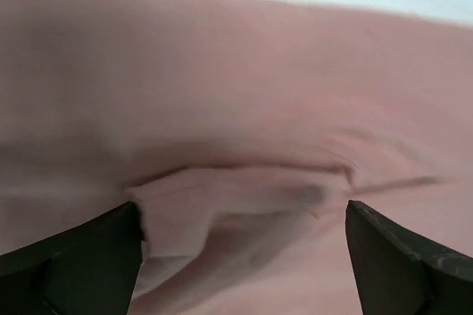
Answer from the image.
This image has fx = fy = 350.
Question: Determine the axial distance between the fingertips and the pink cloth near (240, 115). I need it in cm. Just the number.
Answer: 3.9

